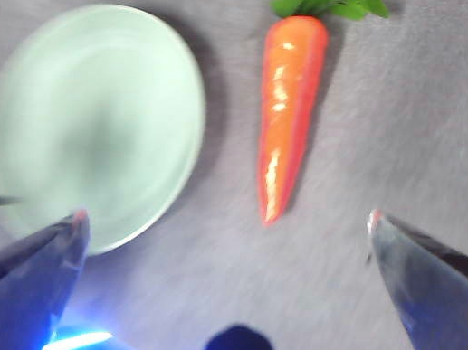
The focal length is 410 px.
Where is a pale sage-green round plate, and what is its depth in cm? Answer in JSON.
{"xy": [95, 116], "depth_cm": 34.6}
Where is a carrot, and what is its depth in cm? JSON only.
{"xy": [296, 40], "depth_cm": 26.6}
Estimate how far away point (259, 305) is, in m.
0.281
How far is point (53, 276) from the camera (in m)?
0.106
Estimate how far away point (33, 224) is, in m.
0.345
